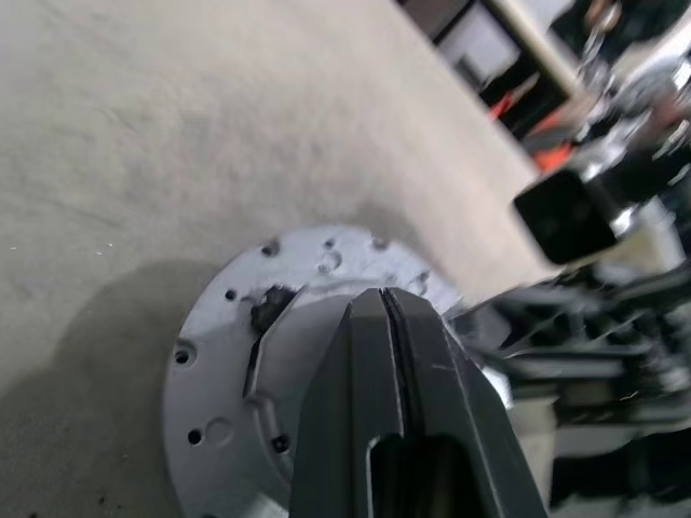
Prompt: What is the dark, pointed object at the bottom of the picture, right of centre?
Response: It is the gripper, with its dark fingers held close together.

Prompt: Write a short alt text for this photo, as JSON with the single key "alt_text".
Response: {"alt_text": "A dark gripper held over a round grey metal part with holes, lying on a pale surface, with blurry equipment in the background."}

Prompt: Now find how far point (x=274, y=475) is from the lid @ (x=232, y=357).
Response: about 0.027 m

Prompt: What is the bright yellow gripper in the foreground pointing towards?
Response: The gripper is actually dark grey or black, not bright yellow, and it's over a round metal part.

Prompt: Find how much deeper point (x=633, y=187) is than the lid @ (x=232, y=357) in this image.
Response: about 0.065 m

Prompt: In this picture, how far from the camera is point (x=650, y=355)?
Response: about 0.111 m

